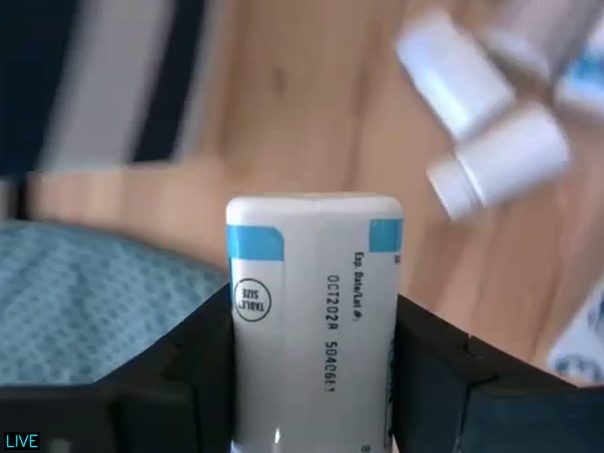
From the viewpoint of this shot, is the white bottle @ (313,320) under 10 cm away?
Yes.

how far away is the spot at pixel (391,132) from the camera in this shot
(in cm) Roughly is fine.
30

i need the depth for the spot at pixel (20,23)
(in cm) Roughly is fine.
16

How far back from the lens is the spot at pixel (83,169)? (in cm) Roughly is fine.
23

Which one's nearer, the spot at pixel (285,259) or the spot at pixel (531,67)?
spot at pixel (285,259)

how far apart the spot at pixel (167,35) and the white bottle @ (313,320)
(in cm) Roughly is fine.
25

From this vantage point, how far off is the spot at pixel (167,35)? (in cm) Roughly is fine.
26

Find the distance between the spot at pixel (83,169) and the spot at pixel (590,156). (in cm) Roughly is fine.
31

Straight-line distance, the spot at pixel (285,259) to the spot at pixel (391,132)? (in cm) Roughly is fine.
25

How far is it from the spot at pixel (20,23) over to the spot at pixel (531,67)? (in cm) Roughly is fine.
27

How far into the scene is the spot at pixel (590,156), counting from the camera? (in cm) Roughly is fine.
27

